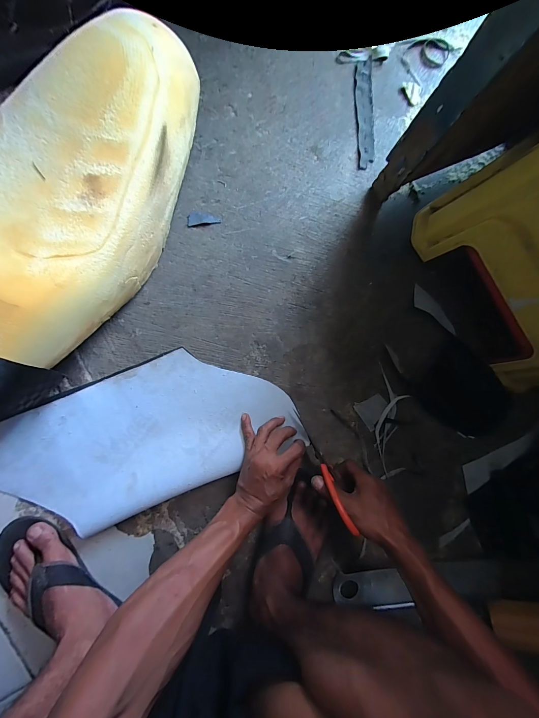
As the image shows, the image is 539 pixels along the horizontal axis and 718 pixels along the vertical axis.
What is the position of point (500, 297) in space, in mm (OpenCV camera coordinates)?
(340, -90, 436)

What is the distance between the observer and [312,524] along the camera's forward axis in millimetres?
498

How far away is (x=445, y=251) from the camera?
18.97 inches

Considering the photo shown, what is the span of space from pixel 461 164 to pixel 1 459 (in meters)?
0.949

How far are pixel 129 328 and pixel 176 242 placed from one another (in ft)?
0.552

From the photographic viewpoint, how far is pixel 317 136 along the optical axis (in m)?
0.534

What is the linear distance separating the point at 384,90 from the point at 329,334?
1.509 feet

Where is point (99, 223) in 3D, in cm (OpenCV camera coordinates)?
(-22.7, -18.2, 39.5)

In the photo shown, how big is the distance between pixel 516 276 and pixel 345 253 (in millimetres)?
253

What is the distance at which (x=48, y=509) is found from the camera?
0.472 meters

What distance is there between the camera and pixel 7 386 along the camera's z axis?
0.371m

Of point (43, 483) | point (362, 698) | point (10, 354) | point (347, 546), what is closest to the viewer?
point (362, 698)

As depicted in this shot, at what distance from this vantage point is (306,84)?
52.4 cm

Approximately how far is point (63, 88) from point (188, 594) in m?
0.618

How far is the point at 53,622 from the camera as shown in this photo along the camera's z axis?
41.1cm

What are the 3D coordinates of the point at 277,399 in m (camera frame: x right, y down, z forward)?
(0.015, 0.072, 0.518)

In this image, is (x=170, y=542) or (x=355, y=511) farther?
(x=170, y=542)

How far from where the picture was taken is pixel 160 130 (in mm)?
406

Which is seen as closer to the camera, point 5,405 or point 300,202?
point 5,405

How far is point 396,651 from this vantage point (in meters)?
0.228

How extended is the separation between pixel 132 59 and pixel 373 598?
2.913ft

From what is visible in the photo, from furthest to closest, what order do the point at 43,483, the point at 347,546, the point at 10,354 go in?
the point at 347,546 > the point at 43,483 > the point at 10,354
